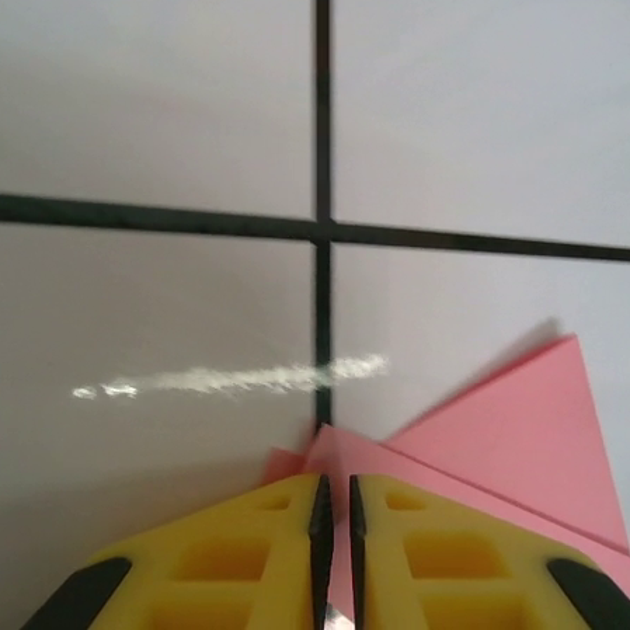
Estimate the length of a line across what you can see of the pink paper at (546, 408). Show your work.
Real span ≈ 4.1 cm
Endpoints: (505, 500), (577, 340)
Span in the image = √((577 - 505)² + (500 - 340)²) = 175 px
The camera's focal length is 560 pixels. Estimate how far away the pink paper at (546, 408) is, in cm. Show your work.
Depth = focal length · real span / span in the image = 560 · 4.1 / 175 = 13.1 cm
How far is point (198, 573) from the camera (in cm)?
7.2
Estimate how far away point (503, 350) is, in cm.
11.8
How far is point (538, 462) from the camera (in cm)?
12.3
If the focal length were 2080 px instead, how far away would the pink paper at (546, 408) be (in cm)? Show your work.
Depth = focal length · real span / span in the image = 2080 · 4.1 / 175 = 48.7 cm
